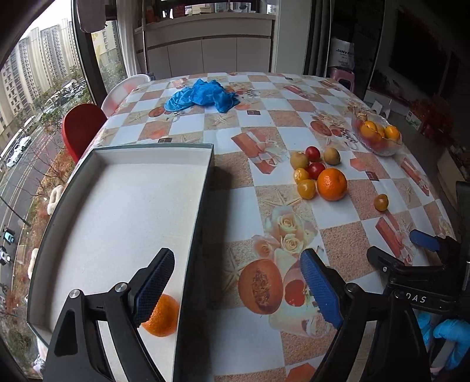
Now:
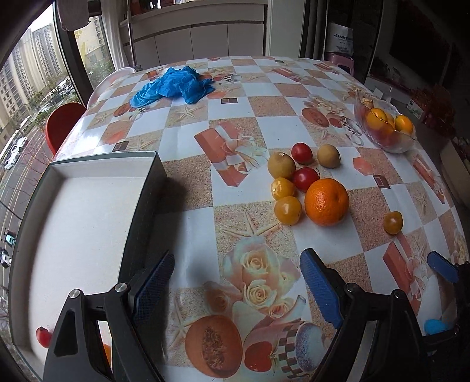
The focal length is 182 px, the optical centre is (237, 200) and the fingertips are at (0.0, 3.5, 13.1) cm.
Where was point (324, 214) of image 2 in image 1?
[330, 190]
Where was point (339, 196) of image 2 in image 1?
[340, 179]
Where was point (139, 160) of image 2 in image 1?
[195, 150]
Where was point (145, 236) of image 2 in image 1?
[205, 204]
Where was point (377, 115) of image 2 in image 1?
[368, 126]
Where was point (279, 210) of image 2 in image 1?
[300, 188]
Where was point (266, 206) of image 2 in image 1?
[290, 187]
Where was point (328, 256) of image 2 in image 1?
[335, 222]
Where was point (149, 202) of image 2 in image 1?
[209, 180]
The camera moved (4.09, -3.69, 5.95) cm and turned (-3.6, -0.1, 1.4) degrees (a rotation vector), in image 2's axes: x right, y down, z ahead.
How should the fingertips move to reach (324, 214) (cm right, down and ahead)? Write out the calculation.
Same point in image 1: (330, 190)
Lens distortion: too large to triangulate
Depth ≈ 12.5 cm
Right of the camera ≈ 6.6 cm
Down from the camera ≈ 1.0 cm
Offset = (right, down, depth) - fingertips = (6.6, 1.0, 12.5) - (0.0, 3.5, 13.1) = (6.6, -2.5, -0.6) cm
Would the fingertips close on that exact spot? no
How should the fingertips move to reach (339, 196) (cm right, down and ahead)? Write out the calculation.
Same point in image 1: (340, 179)
Lens distortion: too large to triangulate
Depth ≈ 12.4 cm
Right of the camera ≈ 7.9 cm
Down from the camera ≈ -0.3 cm
Offset = (right, down, depth) - fingertips = (7.9, -0.3, 12.4) - (0.0, 3.5, 13.1) = (7.9, -3.8, -0.7) cm
Would the fingertips close on that exact spot? no
